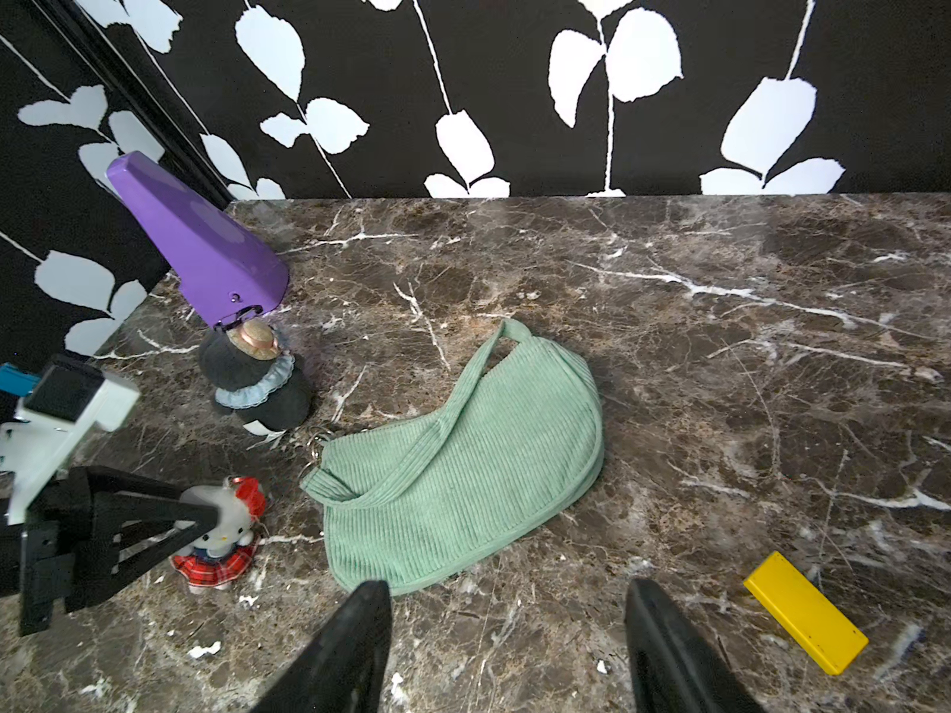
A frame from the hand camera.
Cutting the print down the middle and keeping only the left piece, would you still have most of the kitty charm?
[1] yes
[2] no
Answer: 1
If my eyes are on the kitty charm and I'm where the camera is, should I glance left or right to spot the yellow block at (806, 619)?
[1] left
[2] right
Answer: 2
